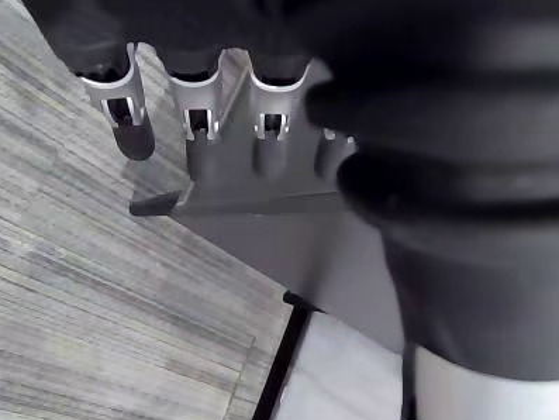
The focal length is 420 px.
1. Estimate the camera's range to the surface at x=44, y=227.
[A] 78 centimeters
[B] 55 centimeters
[B] 55 centimeters
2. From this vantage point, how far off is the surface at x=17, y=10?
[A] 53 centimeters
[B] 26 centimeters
[A] 53 centimeters
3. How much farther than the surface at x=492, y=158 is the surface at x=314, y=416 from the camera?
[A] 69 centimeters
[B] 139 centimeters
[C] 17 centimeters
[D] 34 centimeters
[A] 69 centimeters
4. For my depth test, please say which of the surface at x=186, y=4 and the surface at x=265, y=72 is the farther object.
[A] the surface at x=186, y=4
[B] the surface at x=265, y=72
[B] the surface at x=265, y=72
